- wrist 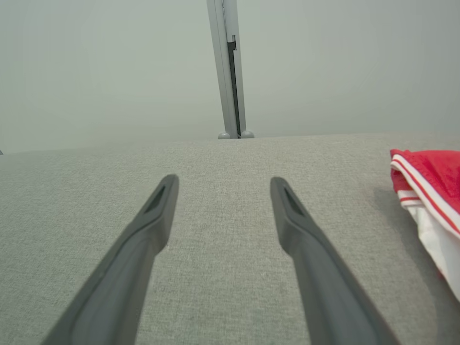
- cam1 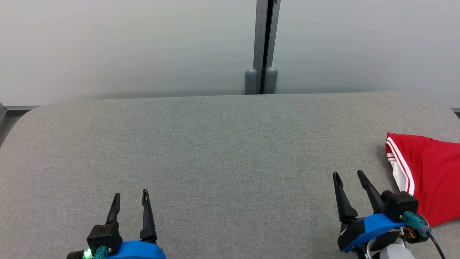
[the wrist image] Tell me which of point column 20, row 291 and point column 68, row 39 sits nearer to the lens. Point column 20, row 291
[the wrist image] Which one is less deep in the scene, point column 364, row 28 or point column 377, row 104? Point column 364, row 28
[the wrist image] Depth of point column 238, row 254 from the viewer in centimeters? 20.5 cm
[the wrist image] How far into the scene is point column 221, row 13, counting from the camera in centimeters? 55.1 cm
